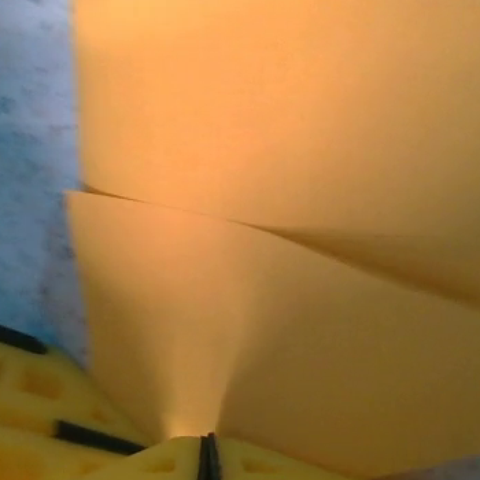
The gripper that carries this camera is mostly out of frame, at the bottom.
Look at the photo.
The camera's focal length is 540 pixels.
Operator: What's the straight-line gap from fingertip to the paper near (350, 136)? Tell me briefly.
Robot: The gap is 5.9 centimetres.
